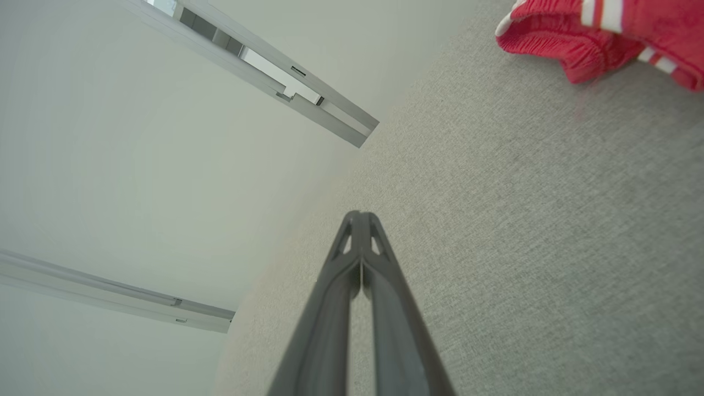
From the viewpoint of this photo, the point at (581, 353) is 115 millimeters away.
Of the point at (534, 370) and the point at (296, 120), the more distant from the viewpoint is the point at (296, 120).
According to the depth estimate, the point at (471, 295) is 166 millimeters from the camera.
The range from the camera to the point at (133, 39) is 554 millimeters.
